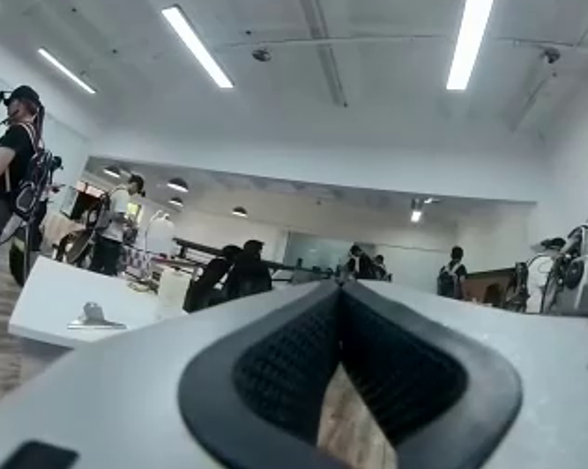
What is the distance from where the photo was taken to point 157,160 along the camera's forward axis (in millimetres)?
4674

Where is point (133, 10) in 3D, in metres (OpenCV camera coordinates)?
(-2.439, -2.904, 2.870)

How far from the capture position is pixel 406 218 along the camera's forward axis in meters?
5.443

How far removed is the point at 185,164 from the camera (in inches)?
175.87

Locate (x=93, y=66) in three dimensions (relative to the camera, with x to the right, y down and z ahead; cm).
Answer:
(-410.8, -294.5, 431.8)

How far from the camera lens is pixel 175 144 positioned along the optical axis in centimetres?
459.6

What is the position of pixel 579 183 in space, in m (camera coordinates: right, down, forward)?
(3.012, -0.309, 2.064)

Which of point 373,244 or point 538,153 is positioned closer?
point 538,153

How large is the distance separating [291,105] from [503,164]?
10.578 feet

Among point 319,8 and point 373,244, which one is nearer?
point 319,8

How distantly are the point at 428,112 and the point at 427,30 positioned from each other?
4.509 ft

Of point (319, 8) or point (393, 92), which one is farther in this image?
point (393, 92)

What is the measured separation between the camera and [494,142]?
2.982 metres

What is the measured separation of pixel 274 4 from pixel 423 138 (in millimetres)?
2567

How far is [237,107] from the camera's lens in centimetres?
431.1

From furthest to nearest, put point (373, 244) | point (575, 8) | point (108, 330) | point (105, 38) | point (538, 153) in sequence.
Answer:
point (373, 244), point (105, 38), point (538, 153), point (575, 8), point (108, 330)

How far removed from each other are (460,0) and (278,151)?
3.040m

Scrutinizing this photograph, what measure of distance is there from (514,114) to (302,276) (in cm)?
373.7

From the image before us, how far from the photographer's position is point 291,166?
387.5 cm

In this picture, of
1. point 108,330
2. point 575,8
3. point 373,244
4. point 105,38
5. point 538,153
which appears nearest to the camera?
point 108,330

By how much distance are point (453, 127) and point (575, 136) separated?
1.579 metres

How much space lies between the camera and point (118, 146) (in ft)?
16.654

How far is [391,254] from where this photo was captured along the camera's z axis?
5492 millimetres
